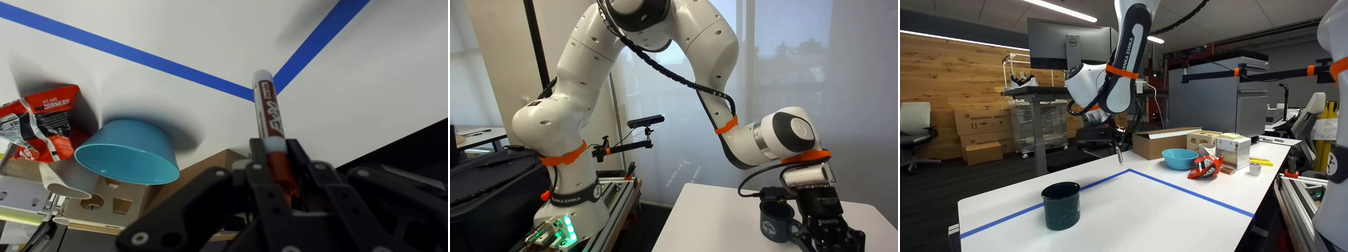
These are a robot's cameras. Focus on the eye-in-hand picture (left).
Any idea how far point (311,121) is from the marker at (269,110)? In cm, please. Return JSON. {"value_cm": 24.8}
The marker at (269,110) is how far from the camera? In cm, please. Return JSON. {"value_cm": 18.5}
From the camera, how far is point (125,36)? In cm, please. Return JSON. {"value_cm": 29.0}
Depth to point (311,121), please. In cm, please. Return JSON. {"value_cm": 40.9}
